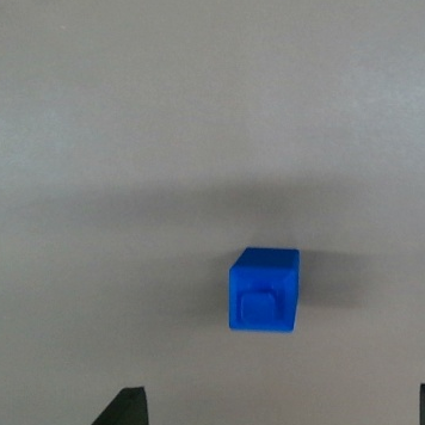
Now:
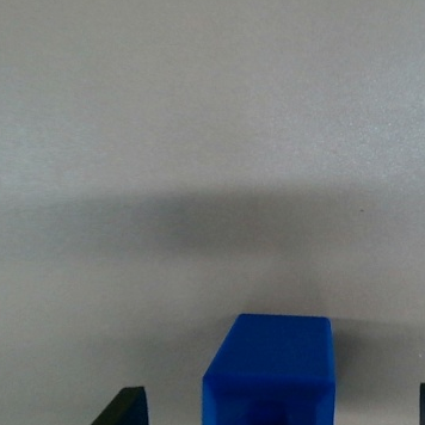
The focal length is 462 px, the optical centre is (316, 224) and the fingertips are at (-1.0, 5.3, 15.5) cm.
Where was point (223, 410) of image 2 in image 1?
[240, 283]
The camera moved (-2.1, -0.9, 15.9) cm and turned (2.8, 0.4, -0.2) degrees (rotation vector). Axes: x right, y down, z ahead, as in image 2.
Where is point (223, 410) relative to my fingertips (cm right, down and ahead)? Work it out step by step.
Same point in image 1: (240, 283)
Lens distortion: small
Corrected for the turn = (240, 283) rotated by (-2.8, -0.4, 0.2) degrees = (236, 306)
Parallax in y = 306 - 410 = -104 px
Pixels from centre = 306 - 224 = 82 px
Depth = (focal length * move down - pixels from centre * move ahead) / parallax = (462 * (-0.9) - 82 * 15.9) / (-104) = (-415.8 - 1303.8) / (-104) = -1719.6 / (-104) = 16.5 cm
Right of the camera = (x - centre x) * depth / focal length = (223 - 316) * 16.5 / 462 = -3.3 cm
Down from the camera = (y - centre y) * depth / focal length = (410 - 224) * 16.5 / 462 = 6.6 cm
From the fingertips = (right, down, depth) - fingertips = (-3.3, 6.6, 16.5) - (-1.0, 5.3, 15.5) = (-2.3, 1.3, 1.0) cm
Between the fingers? maybe
